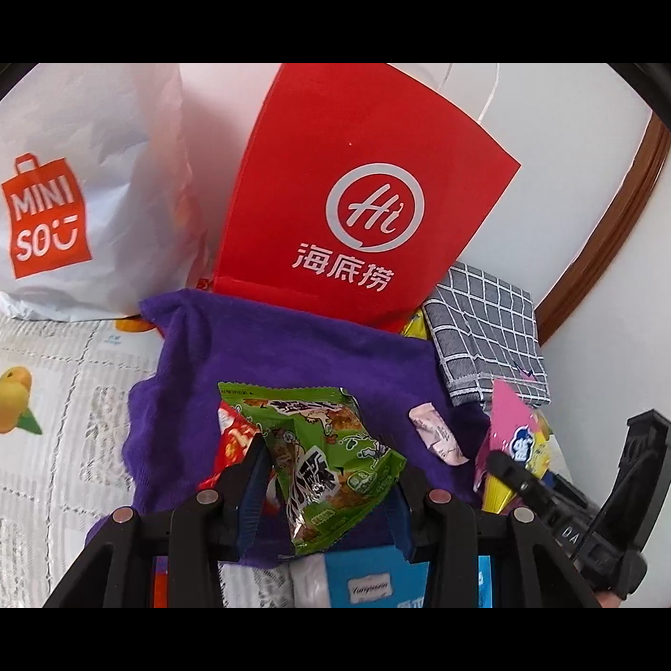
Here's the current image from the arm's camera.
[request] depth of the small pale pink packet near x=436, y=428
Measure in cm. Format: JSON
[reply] {"value_cm": 26.6}
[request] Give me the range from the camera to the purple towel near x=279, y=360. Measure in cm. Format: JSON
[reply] {"value_cm": 26.8}
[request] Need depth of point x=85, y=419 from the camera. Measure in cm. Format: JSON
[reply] {"value_cm": 14.8}
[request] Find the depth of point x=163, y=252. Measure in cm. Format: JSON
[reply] {"value_cm": 20.4}
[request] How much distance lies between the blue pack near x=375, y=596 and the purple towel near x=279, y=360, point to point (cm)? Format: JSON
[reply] {"value_cm": 21.1}
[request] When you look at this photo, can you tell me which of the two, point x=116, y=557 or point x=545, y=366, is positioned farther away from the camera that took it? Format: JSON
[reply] {"value": "point x=545, y=366"}
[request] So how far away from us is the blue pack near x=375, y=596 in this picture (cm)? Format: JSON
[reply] {"value_cm": 10.6}
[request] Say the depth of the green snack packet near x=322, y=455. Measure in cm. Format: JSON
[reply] {"value_cm": 8.6}
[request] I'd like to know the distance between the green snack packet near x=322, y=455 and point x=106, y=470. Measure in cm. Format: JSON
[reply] {"value_cm": 16.5}
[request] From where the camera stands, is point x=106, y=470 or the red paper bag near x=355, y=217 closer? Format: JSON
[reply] {"value": "point x=106, y=470"}
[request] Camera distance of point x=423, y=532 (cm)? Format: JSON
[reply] {"value_cm": 6.3}
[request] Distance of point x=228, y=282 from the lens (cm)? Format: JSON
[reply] {"value_cm": 25.4}
